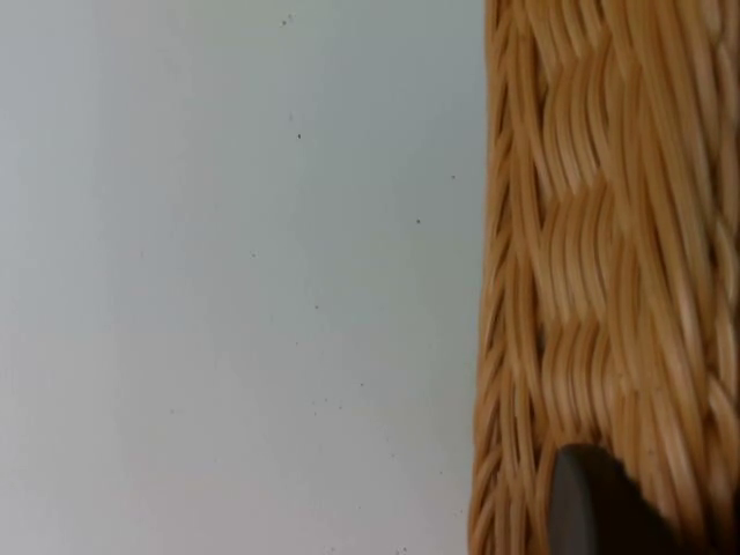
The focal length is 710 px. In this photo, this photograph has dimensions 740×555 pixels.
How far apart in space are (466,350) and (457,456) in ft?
0.12

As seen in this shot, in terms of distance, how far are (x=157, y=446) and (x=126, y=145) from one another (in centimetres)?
9.4

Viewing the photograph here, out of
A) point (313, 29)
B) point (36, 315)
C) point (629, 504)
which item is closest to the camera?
point (629, 504)

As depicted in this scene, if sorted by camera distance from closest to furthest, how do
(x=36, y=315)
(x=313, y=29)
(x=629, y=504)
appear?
1. (x=629, y=504)
2. (x=36, y=315)
3. (x=313, y=29)

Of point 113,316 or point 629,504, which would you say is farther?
point 113,316

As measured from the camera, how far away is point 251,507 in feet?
0.72

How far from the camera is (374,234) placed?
0.812 ft

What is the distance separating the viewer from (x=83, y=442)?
206mm

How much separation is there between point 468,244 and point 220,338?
9.6 centimetres

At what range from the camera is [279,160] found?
0.788 feet

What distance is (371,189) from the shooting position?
0.25 m

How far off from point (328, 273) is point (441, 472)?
0.08 meters

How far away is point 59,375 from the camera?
20.6 cm

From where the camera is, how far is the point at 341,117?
25.1 cm

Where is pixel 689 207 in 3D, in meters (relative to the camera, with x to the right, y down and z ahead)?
(0.043, -0.011, 0.097)

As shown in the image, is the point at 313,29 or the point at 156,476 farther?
the point at 313,29

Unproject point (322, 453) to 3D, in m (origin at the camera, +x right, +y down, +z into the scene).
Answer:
(-0.017, 0.053, 0.229)

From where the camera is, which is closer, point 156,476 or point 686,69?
point 686,69

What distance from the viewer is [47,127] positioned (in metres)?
0.22

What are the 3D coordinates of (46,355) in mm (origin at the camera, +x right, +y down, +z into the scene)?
(-94, 19, 206)

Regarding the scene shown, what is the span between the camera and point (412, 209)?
0.25 metres

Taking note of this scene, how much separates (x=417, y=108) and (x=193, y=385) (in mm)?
128
